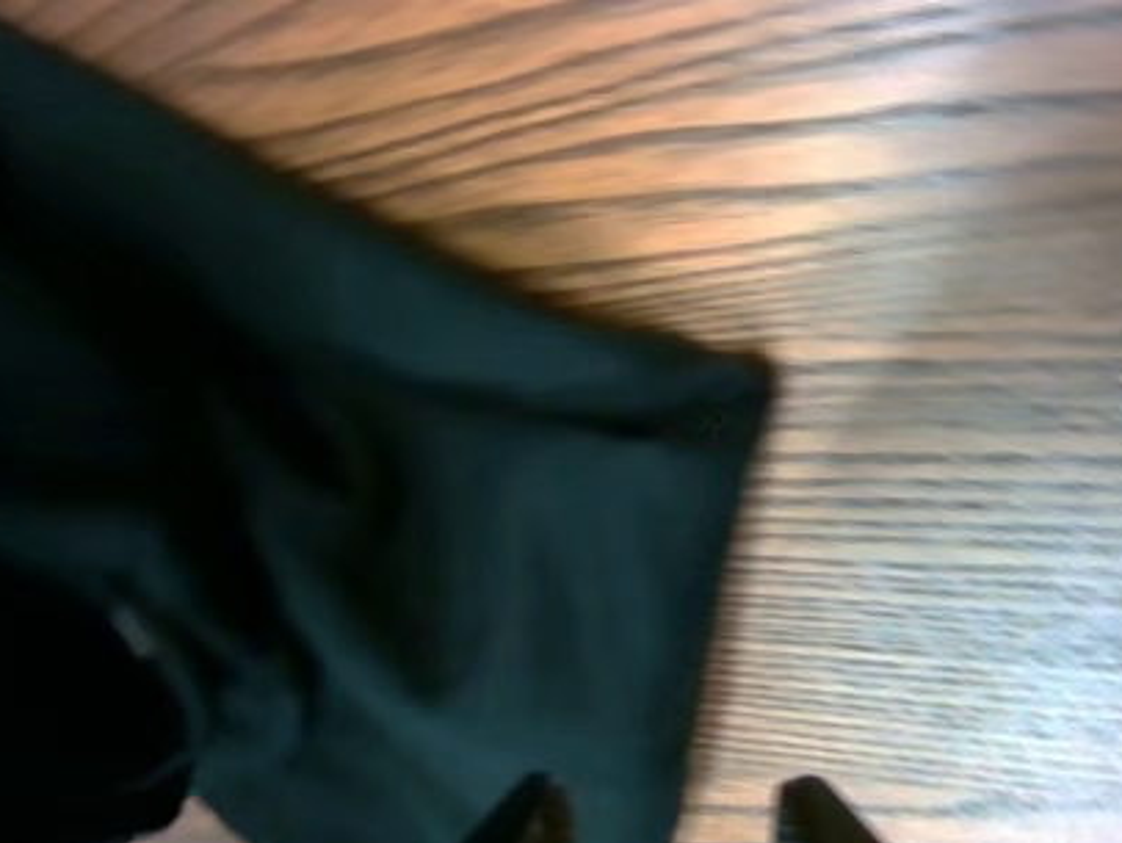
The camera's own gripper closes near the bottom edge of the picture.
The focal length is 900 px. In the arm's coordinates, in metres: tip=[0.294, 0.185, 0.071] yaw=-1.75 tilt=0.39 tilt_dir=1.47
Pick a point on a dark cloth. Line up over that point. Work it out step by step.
Dark cloth: at (158, 388)
Where the gripper would land: (840, 505)
Error right in the picture ~ -0.161 m
Error up in the picture ~ 0.002 m
Picture right, in the arm's axes = (cos(yaw), sin(yaw)) = (cos(-1.75), sin(-1.75)) = (-0.178, -0.984)
Picture up, in the arm's axes = (-sin(yaw), cos(yaw)) = (0.984, -0.178)
Move = error right * picture right + error up * picture up = -0.161 * (-0.178, -0.984) + 0.002 * (0.984, -0.178) = (0.031, 0.158) m
Target = tip + move = (0.294, 0.185) + (0.031, 0.158) = (0.325, 0.343) m
Distance to move = sqrt(0.031**2 + 0.158**2) = 0.161 m
Lined up before moving (within 0.02 m)? 0.161 >= 0.02, so no
